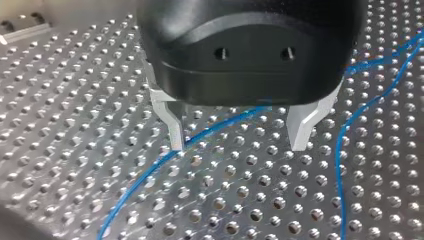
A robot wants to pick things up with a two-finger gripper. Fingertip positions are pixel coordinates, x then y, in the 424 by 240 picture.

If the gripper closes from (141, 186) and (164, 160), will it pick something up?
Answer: No

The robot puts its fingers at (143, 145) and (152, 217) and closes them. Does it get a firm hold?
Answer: Yes

